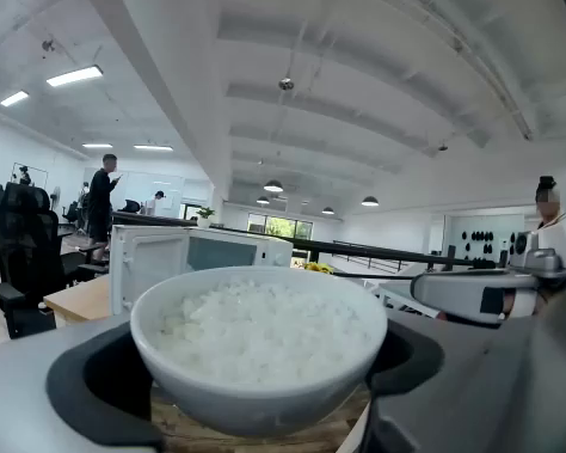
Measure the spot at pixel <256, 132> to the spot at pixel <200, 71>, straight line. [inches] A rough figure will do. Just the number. 107
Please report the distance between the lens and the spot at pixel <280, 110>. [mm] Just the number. 3544
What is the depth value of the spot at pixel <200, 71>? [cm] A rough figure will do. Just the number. 170
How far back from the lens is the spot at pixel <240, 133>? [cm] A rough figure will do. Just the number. 429
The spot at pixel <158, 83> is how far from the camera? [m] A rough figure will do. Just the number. 1.08
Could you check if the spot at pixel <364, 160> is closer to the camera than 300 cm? no
